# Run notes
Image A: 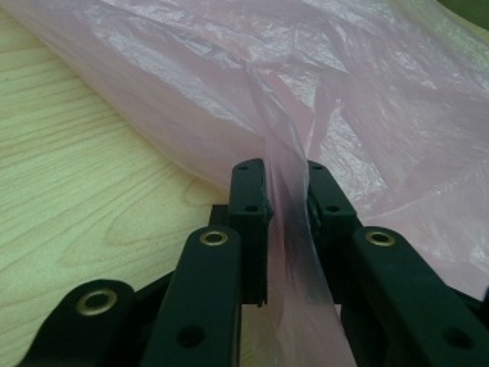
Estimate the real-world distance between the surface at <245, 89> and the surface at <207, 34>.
0.045 m
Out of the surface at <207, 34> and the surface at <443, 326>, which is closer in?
The surface at <443, 326>
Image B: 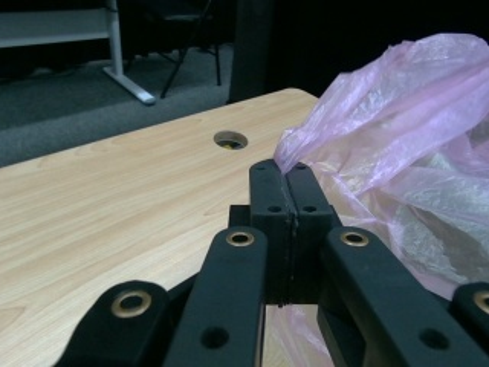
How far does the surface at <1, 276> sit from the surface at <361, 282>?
0.305 m
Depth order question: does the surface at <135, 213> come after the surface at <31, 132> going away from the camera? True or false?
False
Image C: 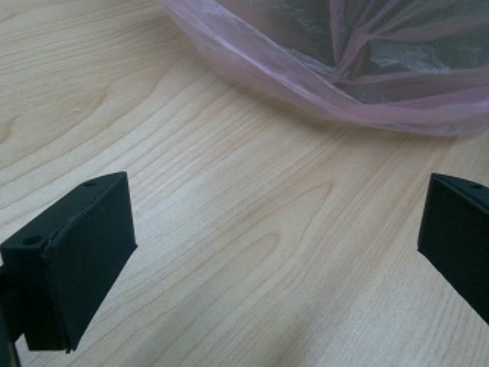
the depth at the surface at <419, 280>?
0.152 m
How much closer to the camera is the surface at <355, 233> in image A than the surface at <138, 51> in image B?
2.153 m
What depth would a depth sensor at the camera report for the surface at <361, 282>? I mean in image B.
0.061 m
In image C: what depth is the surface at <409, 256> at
0.160 m
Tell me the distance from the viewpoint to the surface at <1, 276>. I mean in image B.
0.268 m
